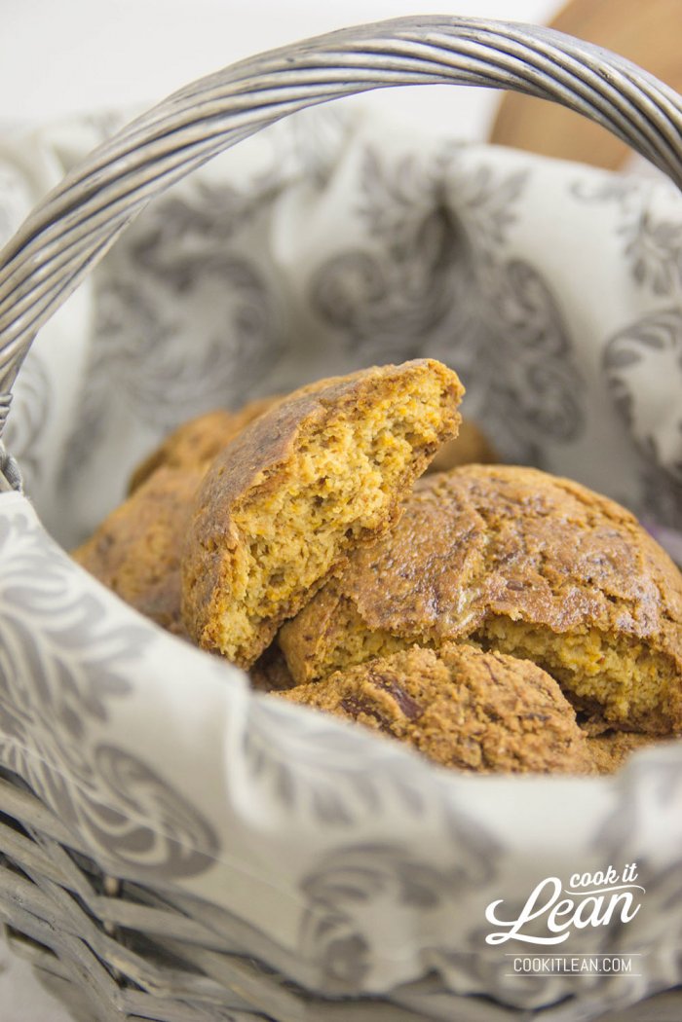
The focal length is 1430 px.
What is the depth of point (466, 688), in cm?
35.5
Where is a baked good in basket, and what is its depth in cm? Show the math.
Pixel: (461, 711)
Endpoints: (284, 692), (584, 735)
Apparent size = √((584 - 284)² + (735 - 692)²) = 303 px
True size ≈ 7.5 cm
Distance = focal length × true size / apparent size = 1430 × 7.5 / 303 = 35.4 cm
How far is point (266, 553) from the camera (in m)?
0.386
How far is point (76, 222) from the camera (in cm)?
35.6
